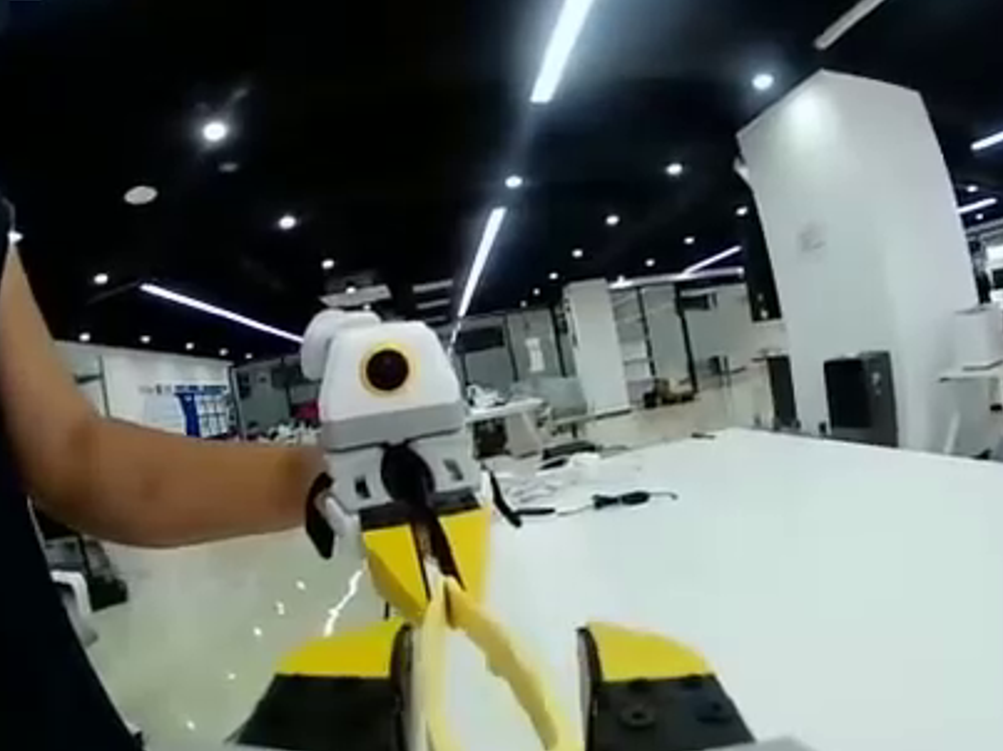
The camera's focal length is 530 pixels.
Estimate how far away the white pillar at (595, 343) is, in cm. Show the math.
Real size: about 134.5 cm
Edges: (585, 281), (606, 411)
Size in pixels = sqrt((606 - 585)^2 + (411 - 281)^2) = 132 px
Distance from the camera = focal length * real size / size in pixels = 530 * 134.5 / 132 = 540.0 cm
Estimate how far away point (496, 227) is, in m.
4.528
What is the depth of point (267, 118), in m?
2.490
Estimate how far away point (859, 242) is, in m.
2.325
